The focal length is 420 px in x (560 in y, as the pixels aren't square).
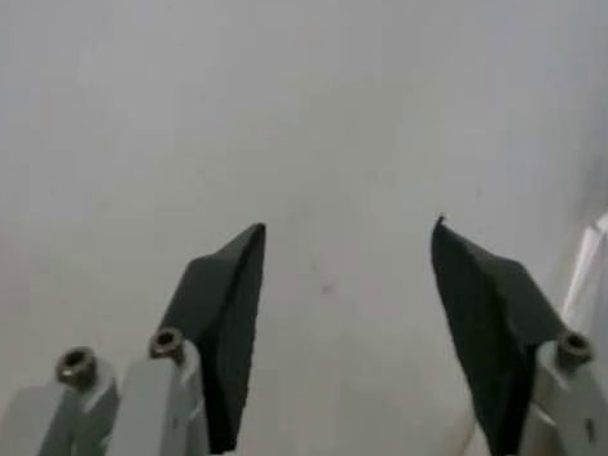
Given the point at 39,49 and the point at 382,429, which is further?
the point at 382,429

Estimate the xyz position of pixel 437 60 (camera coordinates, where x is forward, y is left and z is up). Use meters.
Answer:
(0.343, -0.110, 0.103)

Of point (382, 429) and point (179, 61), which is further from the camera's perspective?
point (382, 429)

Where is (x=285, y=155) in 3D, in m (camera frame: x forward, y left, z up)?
(0.356, 0.015, 0.045)

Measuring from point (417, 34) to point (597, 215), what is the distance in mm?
210

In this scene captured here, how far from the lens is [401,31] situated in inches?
13.29

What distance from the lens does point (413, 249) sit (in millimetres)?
377

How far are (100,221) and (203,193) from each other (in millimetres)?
91

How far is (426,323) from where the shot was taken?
0.392 metres

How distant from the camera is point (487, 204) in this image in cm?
36.9

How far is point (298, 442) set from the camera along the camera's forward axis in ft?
1.363

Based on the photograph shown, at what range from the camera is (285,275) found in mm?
379

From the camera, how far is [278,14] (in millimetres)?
333

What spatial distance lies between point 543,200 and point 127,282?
377 mm

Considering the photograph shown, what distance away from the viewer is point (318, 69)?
1.123 ft

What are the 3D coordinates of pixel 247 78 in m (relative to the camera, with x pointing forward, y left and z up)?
(0.343, 0.044, 0.090)

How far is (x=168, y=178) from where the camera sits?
35.8cm

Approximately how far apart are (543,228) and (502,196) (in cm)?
4.8

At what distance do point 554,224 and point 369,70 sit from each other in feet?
0.660
